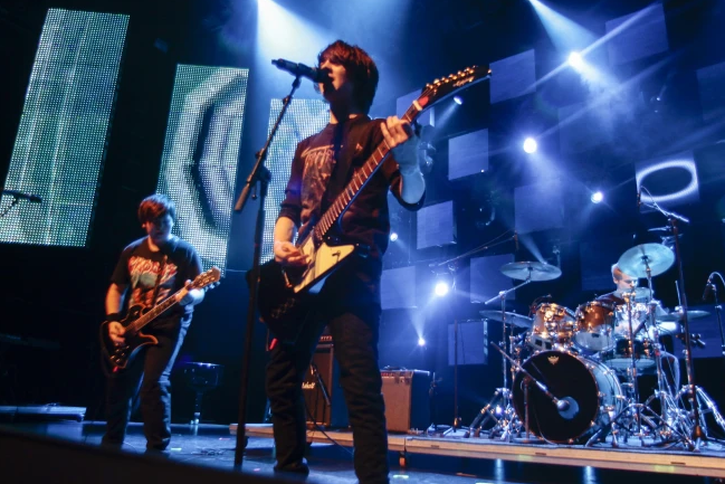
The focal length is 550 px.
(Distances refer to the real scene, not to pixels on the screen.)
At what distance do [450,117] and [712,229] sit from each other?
3882 millimetres

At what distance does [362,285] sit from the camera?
6.86 feet

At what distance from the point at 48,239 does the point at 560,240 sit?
22.0ft

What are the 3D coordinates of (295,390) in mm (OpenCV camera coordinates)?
(-274, 609, 2268)

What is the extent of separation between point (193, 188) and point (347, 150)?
20.5ft

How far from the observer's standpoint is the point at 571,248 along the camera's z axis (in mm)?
6604

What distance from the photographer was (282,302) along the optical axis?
2243mm

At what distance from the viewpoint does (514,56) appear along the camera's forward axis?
7.64 m

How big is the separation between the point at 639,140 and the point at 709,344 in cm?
243

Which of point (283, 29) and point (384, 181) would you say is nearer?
point (384, 181)

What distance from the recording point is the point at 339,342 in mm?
2085

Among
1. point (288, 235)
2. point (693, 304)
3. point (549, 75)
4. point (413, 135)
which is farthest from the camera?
point (549, 75)

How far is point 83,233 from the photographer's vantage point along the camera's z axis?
7554 mm

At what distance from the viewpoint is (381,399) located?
79.2 inches

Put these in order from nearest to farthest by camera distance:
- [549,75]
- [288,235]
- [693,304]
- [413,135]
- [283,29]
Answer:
[413,135], [288,235], [693,304], [549,75], [283,29]

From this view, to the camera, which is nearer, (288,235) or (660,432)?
(288,235)

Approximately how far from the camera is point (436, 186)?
811 cm

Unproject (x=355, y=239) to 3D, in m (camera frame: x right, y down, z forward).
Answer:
(-0.02, -0.01, 2.13)

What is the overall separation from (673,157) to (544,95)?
6.10ft

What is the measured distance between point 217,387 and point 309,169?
6.36 m

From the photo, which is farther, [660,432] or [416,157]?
[660,432]

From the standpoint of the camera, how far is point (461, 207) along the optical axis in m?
7.70

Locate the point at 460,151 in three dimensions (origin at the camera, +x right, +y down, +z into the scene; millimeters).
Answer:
(1426, -1311, 7918)
